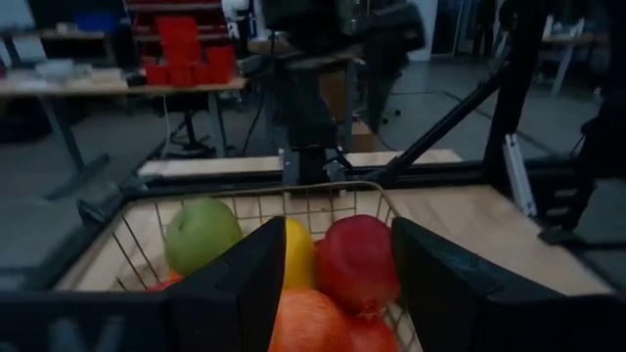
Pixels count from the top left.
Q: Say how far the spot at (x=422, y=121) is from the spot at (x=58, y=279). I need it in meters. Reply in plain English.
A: They're about 3.7 m apart.
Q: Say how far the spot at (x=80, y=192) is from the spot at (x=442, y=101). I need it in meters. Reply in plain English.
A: They're about 4.2 m apart.
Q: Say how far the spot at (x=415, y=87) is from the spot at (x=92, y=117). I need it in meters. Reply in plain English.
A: They're about 4.5 m apart.
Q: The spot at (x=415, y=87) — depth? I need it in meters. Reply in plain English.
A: About 4.9 m.
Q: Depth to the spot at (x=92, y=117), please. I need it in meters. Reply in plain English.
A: It's 4.0 m away.
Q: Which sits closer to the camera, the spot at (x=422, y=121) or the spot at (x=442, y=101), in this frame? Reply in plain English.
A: The spot at (x=422, y=121) is closer.
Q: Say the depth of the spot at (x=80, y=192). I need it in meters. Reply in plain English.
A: About 2.4 m from the camera.
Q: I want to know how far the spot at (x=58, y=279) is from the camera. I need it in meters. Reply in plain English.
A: The depth is 0.4 m.
